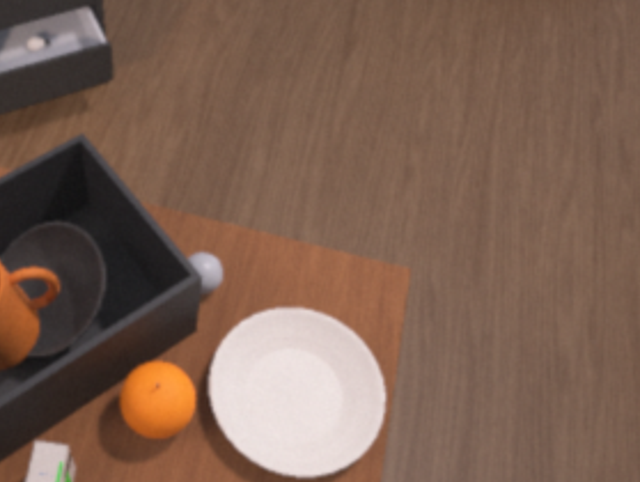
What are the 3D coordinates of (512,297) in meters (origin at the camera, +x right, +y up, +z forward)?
(0.385, -0.116, 1.751)

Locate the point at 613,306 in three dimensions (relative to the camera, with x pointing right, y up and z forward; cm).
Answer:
(58.8, -13.3, 178.3)

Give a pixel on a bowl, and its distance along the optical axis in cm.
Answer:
(74, 276), 76.0 cm

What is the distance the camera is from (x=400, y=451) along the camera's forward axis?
5.032 feet

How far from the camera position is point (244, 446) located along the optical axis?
2.386 ft

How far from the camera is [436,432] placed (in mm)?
1566

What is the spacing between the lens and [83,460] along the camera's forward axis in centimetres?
71.1

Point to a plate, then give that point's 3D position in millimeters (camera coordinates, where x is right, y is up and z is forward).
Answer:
(297,391), at (-26, -147, 783)

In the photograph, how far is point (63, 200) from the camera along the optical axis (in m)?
0.81

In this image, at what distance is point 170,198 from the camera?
67.94 inches

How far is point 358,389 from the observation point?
0.79m

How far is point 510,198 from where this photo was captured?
1.88 m
